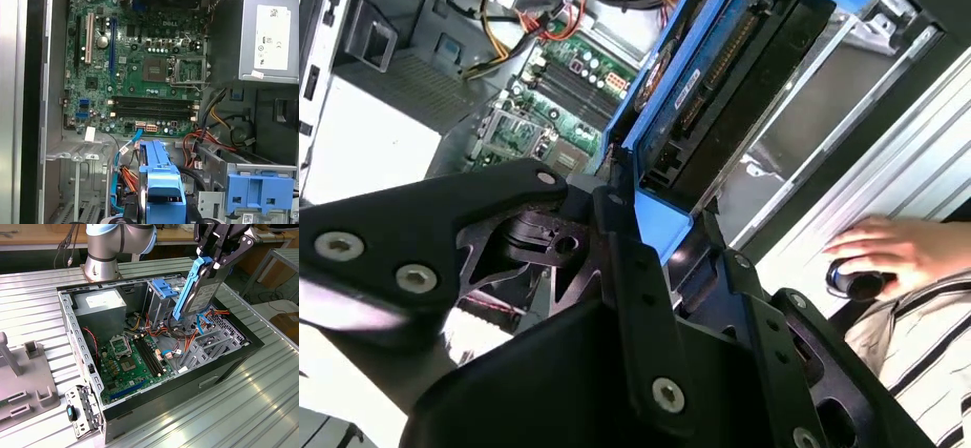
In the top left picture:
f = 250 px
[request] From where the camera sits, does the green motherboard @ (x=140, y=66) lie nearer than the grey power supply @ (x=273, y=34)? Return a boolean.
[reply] False
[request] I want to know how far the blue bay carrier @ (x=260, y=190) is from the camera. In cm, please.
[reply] 31.0 centimeters
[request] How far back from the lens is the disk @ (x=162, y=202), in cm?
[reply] 13.6 centimeters
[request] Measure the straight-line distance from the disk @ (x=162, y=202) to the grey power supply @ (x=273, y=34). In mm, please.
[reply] 273 millimeters
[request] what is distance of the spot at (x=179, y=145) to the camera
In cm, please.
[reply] 46.0 centimeters
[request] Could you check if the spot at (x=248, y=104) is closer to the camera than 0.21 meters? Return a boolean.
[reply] False
